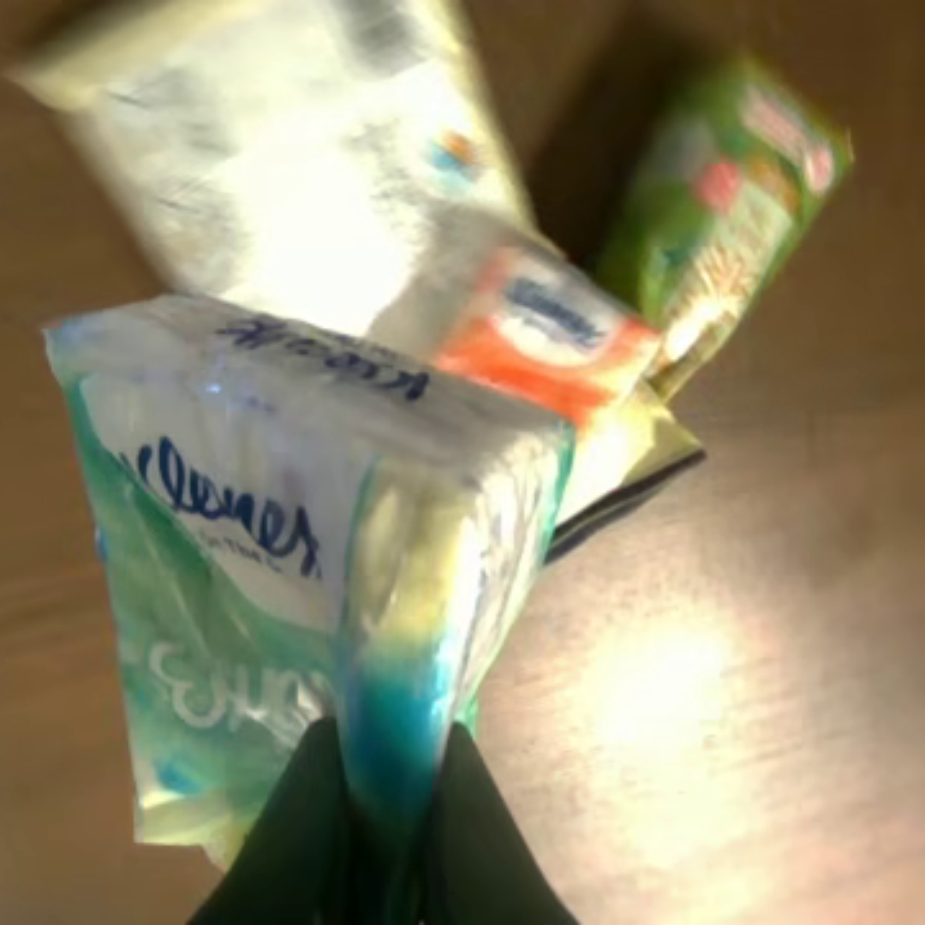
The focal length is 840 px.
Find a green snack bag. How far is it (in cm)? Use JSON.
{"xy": [746, 163], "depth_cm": 26.9}
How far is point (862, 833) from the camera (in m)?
0.411
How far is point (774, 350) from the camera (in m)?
0.343
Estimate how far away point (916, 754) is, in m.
0.406
